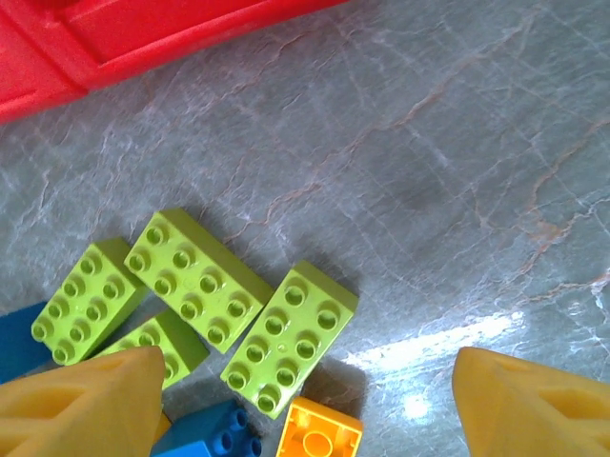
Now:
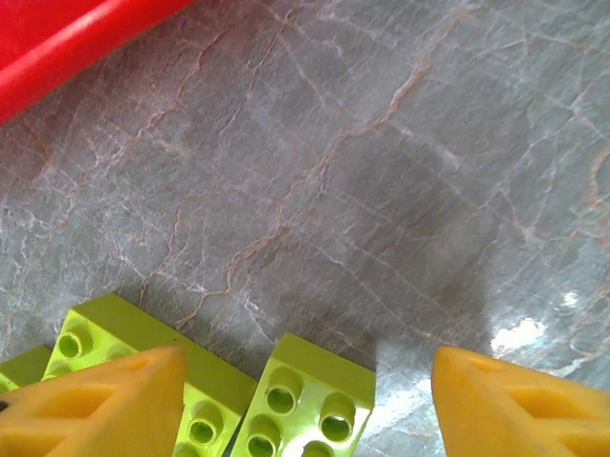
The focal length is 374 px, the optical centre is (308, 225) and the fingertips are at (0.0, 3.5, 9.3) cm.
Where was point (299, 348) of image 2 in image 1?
[310, 269]
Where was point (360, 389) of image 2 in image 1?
[348, 301]
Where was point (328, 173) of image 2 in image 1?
[355, 153]
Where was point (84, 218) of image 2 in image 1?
[170, 150]
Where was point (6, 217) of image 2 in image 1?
[109, 138]
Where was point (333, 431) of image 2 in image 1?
[324, 324]
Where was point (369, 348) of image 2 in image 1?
[358, 281]
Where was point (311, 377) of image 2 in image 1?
[316, 287]
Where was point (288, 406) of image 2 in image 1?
[297, 301]
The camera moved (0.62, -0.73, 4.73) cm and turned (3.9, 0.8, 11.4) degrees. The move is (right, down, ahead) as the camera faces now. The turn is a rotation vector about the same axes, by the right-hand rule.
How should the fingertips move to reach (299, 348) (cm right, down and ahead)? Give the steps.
Match in image 1: (310, 269)
Lens distortion: small
Without the rotation = (310, 269) rotated by (-3.9, -0.8, -11.4) degrees = (316, 294)
Shift in y = 294 − 348 = -54 px
Pixels from centre = 294 − 225 = 69 px
Depth = (focal length × move down − pixels from centre × move ahead) ÷ shift = (374 × (-0.73) − 69 × 4.73) ÷ (-54) = (-273.02 − 326.37) ÷ (-54) = -599.39 ÷ (-54) = 11.1 cm
Right of the camera = (x − centre x) × depth ÷ focal length = (299 − 308) × 11.1 ÷ 374 = -0.3 cm
Down from the camera = (y − centre y) × depth ÷ focal length = (348 − 225) × 11.1 ÷ 374 = 3.7 cm
Offset = (right, down, depth) − fingertips = (-0.3, 3.7, 11.1) − (0.0, 3.5, 9.3) = (-0.3, 0.2, 1.8) cm
Would the fingertips close on that exact spot? no
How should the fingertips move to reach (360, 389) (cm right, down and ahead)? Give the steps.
Match in image 1: (348, 301)
Lens distortion: small
Without the rotation = (348, 301) rotated by (-3.9, -0.8, -11.4) degrees = (360, 319)
Shift in y = 319 − 389 = -70 px
Pixels from centre = 319 − 225 = 94 px
Depth = (focal length × move down − pixels from centre × move ahead) ÷ shift = (374 × (-0.73) − 94 × 4.73) ÷ (-70) = (-273.02 − 444.62) ÷ (-70) = -717.64 ÷ (-70) = 10.3 cm
Right of the camera = (x − centre x) × depth ÷ focal length = (360 − 308) × 10.3 ÷ 374 = 1.4 cm
Down from the camera = (y − centre y) × depth ÷ focal length = (389 − 225) × 10.3 ÷ 374 = 4.5 cm
Offset = (right, down, depth) − fingertips = (1.4, 4.5, 10.3) − (0.0, 3.5, 9.3) = (1.4, 1.0, 1.0) cm
Would the fingertips close on that exact spot? maybe
